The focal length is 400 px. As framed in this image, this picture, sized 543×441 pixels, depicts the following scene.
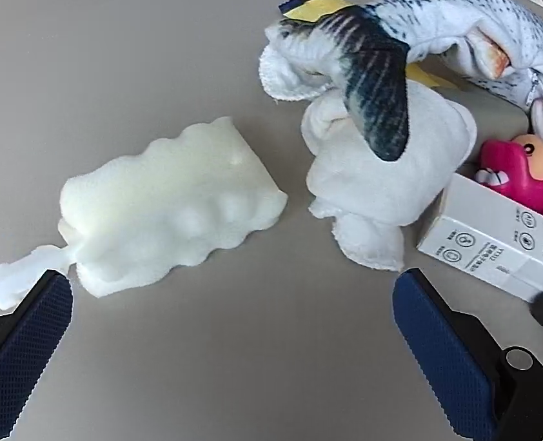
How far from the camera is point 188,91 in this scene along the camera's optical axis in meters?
0.214

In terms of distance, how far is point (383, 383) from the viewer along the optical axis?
0.442 ft

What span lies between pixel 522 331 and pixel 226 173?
5.73 inches

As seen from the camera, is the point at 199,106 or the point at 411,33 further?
the point at 199,106

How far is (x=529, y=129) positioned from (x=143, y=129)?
207 mm

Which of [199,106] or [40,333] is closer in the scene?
[40,333]

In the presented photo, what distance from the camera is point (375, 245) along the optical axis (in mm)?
147

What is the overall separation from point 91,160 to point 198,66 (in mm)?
91

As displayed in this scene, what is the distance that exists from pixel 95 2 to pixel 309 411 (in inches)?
12.31

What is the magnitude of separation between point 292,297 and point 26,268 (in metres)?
0.100

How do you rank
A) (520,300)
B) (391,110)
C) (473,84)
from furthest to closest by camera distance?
(473,84), (520,300), (391,110)

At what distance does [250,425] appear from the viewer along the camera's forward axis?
0.124 metres

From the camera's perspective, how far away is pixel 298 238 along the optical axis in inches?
6.56

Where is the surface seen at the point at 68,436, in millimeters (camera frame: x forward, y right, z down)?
(113, -68, 79)

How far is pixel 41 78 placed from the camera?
0.215m

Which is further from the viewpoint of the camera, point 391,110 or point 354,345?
point 354,345

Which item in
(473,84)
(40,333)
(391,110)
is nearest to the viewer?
(40,333)

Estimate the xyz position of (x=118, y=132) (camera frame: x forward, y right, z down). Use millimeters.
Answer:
(193, -79, -45)

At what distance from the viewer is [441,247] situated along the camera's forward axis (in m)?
0.158

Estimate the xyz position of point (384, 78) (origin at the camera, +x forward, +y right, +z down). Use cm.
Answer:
(11.6, 3.6, -4.4)

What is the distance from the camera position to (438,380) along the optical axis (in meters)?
0.083

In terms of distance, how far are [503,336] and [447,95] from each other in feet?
0.377

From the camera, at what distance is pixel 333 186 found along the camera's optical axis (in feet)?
0.463
